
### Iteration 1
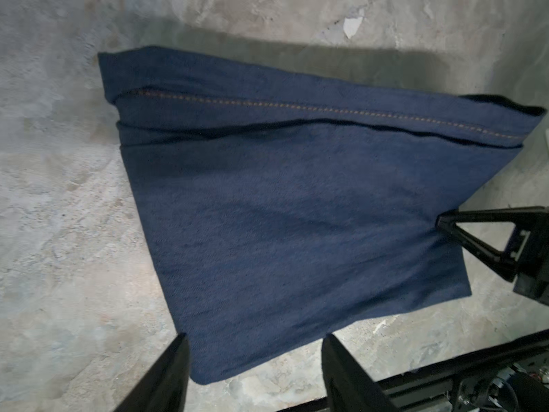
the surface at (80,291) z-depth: 18.7 cm

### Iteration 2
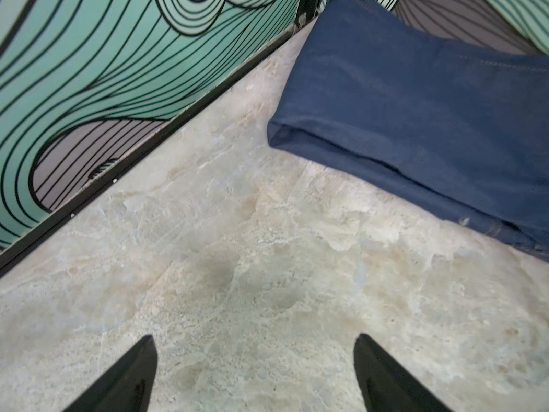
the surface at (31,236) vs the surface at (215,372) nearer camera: The surface at (215,372)
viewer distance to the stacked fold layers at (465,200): 23.1 cm
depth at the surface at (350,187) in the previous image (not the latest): 21.9 cm
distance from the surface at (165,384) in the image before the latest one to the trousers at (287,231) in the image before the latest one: 15.2 cm
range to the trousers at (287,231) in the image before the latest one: 20.8 cm
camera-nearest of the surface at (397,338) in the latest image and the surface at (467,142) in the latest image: The surface at (397,338) in the latest image
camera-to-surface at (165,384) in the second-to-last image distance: 6.5 cm
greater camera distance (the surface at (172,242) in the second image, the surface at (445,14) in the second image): The surface at (445,14) in the second image
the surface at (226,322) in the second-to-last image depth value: 22.1 cm
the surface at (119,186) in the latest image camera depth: 18.7 cm
